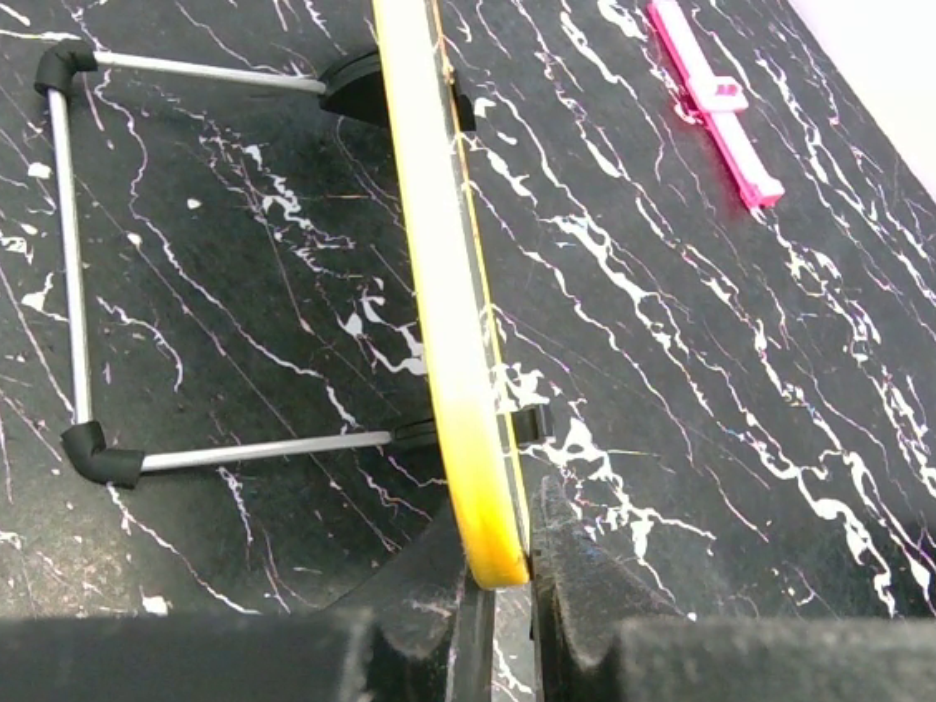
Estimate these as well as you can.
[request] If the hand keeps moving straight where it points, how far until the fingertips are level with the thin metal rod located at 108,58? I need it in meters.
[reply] Around 0.187 meters forward.
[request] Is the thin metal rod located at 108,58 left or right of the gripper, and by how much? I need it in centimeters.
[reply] Around 15.4 centimeters to the left.
